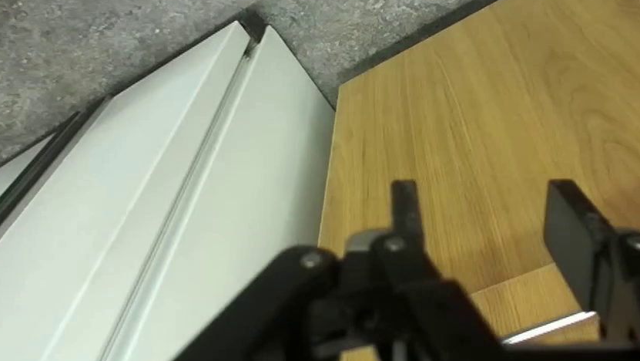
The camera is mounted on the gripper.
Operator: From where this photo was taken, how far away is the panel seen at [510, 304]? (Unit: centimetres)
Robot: 43.0 cm
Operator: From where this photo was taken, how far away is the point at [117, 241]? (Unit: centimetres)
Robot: 56.9 cm
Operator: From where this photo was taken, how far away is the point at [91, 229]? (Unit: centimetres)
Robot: 62.1 cm
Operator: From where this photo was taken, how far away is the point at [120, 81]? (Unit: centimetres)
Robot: 119.5 cm
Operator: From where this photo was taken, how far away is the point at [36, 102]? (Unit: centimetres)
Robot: 125.4 cm
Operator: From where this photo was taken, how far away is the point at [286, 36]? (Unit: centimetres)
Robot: 109.4 cm
